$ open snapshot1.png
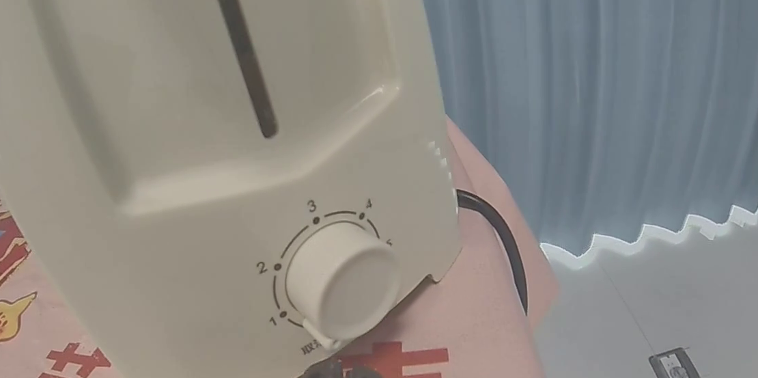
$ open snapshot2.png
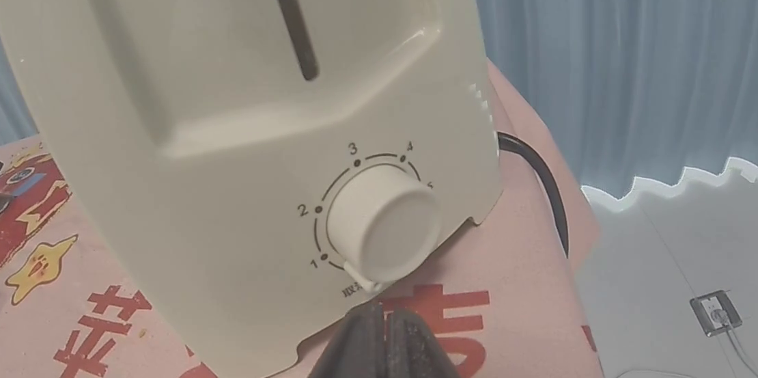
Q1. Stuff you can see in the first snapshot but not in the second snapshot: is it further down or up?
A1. Up

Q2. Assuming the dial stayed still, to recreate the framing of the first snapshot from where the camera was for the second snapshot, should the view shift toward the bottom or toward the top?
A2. Toward the top

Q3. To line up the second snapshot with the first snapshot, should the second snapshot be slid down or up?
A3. Down

